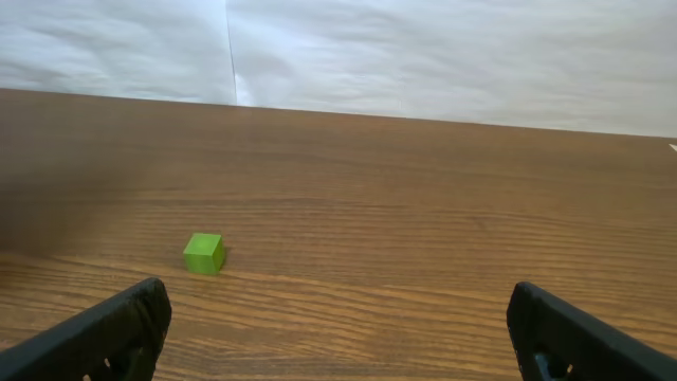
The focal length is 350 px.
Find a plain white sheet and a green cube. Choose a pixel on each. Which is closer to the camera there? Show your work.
Plain white sheet: at (116, 48), depth ≈ 60.7 cm
Green cube: at (203, 252), depth ≈ 31.2 cm
Comparison: 31.2 < 60.7
Closer to the camera: green cube
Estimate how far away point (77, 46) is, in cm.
61.0
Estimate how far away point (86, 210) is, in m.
0.386
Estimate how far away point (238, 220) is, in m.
0.386
